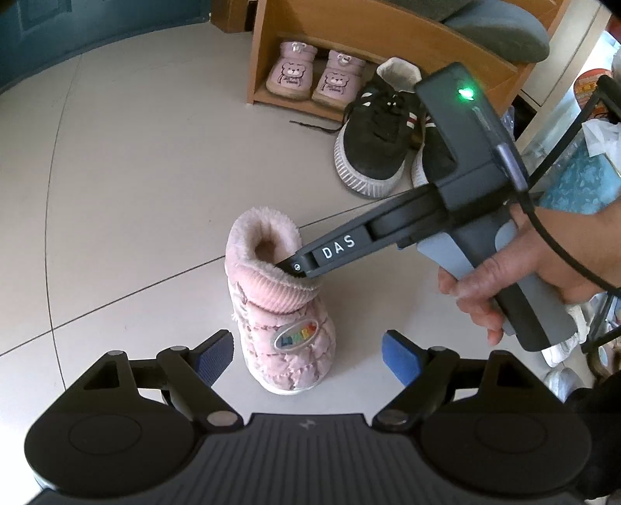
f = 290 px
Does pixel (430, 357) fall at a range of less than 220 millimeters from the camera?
yes
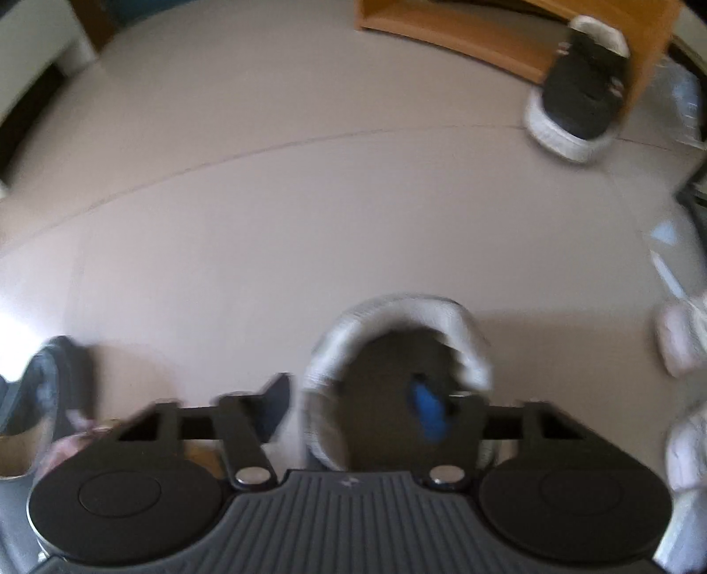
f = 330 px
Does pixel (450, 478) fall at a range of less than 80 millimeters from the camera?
yes
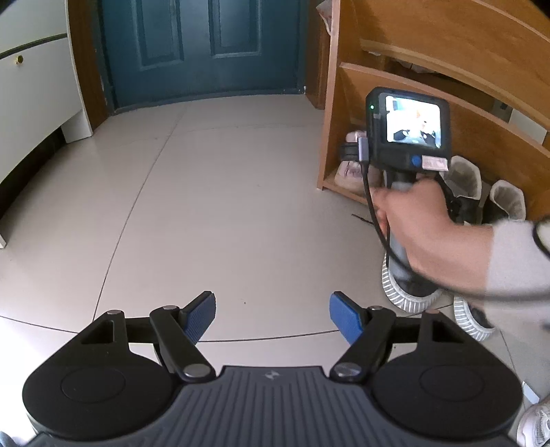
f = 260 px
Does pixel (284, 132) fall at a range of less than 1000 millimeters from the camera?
yes
